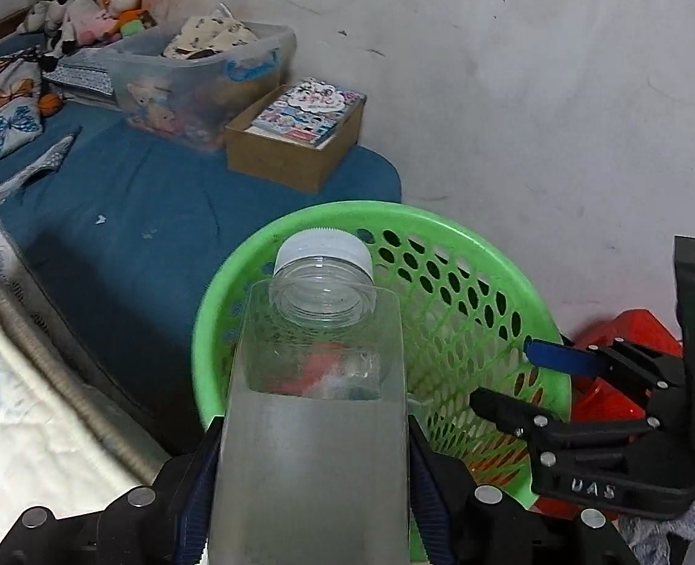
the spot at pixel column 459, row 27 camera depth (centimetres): 58.8
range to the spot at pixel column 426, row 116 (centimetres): 75.8
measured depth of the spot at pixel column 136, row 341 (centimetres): 49.6
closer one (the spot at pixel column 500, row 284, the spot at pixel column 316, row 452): spot at pixel column 316, row 452
